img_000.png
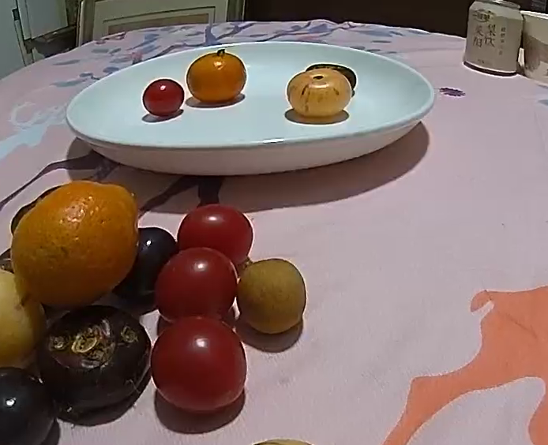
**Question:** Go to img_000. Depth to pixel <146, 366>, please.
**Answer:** 0.155 m

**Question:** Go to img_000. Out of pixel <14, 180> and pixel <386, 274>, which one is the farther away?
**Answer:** pixel <14, 180>

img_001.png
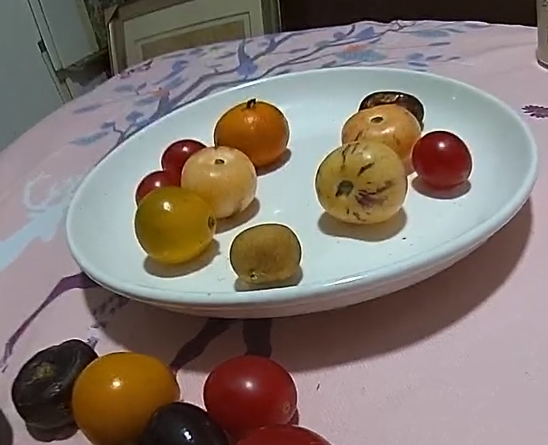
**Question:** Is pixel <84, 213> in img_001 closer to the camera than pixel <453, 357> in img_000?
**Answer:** nope

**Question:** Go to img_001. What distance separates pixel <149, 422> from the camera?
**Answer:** 0.140 m

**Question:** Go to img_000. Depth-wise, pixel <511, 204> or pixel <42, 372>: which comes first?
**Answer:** pixel <42, 372>

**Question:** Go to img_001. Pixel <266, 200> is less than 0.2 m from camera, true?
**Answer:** nope

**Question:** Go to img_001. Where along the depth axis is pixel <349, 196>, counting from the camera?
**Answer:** 0.215 m

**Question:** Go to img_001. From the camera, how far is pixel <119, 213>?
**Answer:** 0.281 m

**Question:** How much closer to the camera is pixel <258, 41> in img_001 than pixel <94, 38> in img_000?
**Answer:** 0.933 m

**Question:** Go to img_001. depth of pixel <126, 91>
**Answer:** 0.622 m

